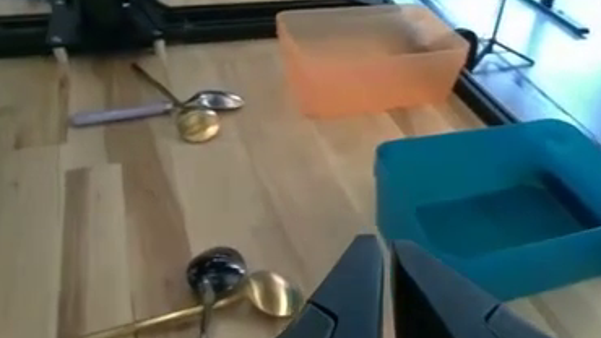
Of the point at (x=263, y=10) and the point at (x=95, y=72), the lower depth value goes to the point at (x=95, y=72).
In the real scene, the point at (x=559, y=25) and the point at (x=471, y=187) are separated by 2993 millimeters, point to point.
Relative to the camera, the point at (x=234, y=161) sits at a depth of 479 millimeters.
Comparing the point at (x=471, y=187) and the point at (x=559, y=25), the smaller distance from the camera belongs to the point at (x=471, y=187).
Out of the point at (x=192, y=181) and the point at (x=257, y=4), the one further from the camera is the point at (x=257, y=4).
